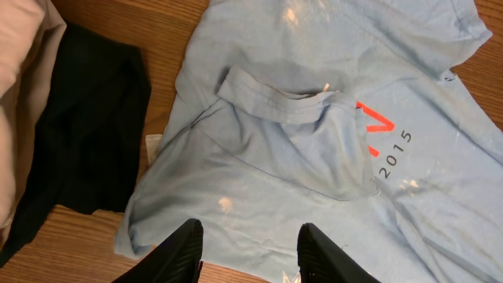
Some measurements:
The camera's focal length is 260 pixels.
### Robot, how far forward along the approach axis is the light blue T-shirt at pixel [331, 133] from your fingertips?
18.7 cm.

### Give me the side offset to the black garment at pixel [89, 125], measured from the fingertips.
Left 13.9 cm.

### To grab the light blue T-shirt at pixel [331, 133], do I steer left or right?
Right.

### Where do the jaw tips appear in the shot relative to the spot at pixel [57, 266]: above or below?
Above.

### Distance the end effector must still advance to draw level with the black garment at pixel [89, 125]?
13.2 cm.

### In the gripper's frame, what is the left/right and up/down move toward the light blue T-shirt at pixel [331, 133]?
Right 8.8 cm / down 4.3 cm.

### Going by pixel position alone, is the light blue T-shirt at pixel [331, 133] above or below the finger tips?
Above.

